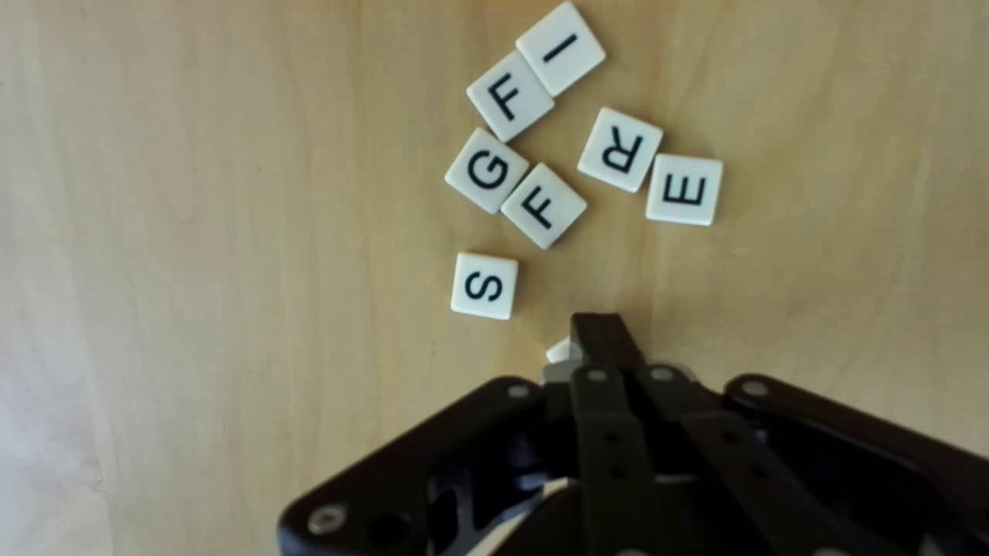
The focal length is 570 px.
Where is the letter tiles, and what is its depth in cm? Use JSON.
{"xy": [544, 205], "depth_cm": 16.6}
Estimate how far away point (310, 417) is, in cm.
19.2
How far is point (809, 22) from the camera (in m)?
0.15
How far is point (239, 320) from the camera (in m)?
0.19
